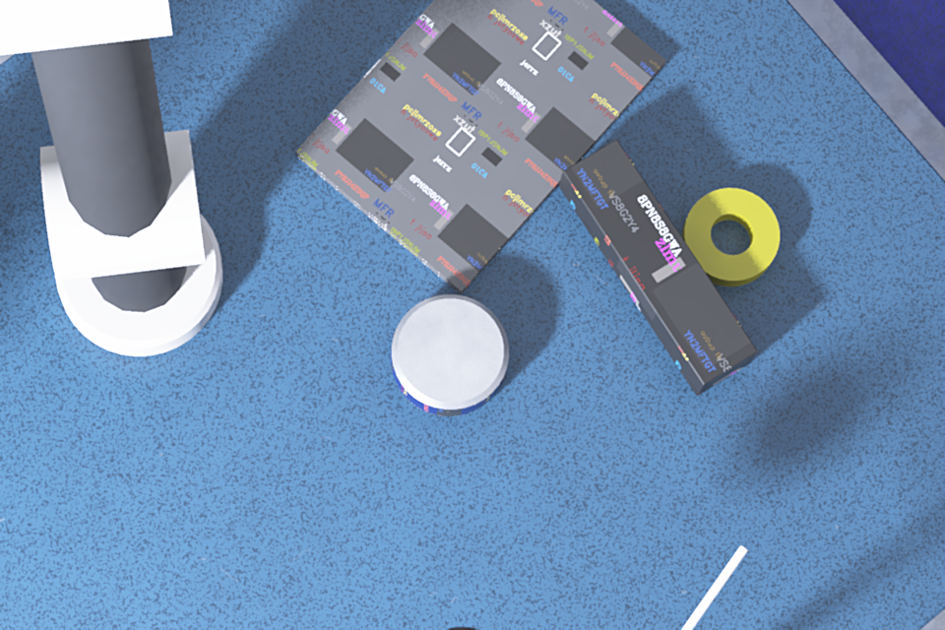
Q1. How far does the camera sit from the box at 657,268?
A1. Maybe 2.17 metres.

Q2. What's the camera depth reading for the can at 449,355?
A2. 2.16 metres or so.

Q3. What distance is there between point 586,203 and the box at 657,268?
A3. Close to 0.07 metres.

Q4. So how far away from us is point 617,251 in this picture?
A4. I'd estimate 2.17 metres.

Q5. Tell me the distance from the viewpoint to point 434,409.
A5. Maybe 2.16 metres.

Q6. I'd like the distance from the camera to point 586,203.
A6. 2.18 metres, roughly.

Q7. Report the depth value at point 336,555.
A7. Its depth is about 2.16 metres.

